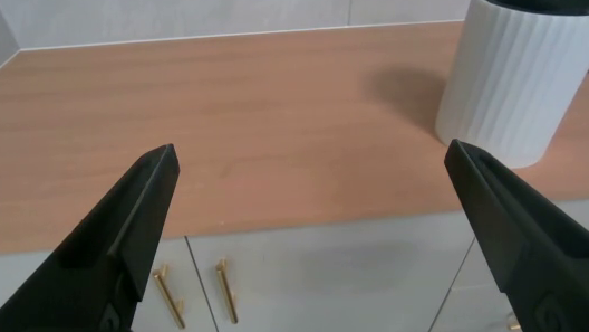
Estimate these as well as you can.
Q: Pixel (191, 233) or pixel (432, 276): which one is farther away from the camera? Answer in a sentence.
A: Pixel (432, 276) is further away.
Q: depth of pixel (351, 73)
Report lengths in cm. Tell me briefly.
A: Close to 69.9 centimeters.
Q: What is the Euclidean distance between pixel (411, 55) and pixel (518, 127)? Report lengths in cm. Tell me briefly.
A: Somewhere around 37.2 centimeters.
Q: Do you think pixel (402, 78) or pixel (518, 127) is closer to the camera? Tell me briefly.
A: Pixel (518, 127), I think.
